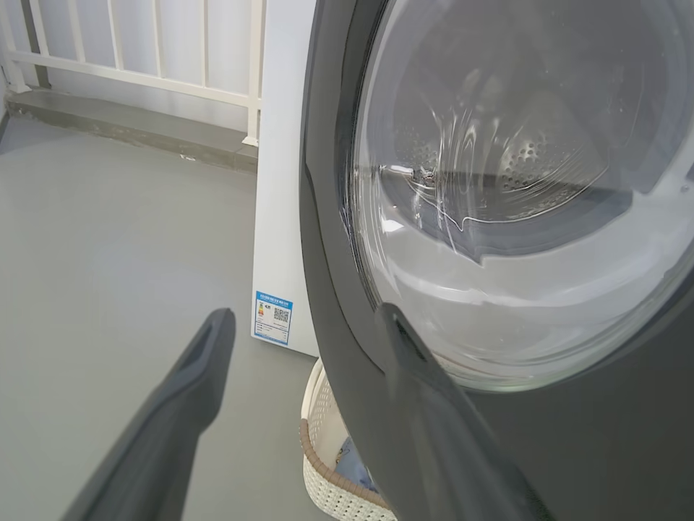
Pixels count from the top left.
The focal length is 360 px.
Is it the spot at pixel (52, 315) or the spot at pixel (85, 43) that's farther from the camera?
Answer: spot at pixel (85, 43)
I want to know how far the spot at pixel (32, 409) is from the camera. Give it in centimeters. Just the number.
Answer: 45.6
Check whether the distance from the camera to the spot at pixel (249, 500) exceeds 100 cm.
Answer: No.
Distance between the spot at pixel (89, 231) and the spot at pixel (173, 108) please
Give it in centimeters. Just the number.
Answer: 72.3
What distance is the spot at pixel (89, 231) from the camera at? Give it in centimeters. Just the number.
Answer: 77.2
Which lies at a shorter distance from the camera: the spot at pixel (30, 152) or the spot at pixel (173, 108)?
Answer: spot at pixel (30, 152)
